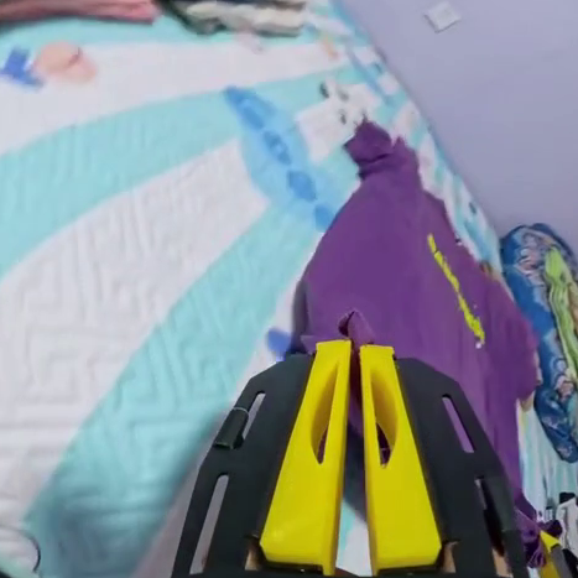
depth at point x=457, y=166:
1333 mm.
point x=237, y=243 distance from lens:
277 mm.
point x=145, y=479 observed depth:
152 mm.
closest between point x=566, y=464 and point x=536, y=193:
Point x=566, y=464.
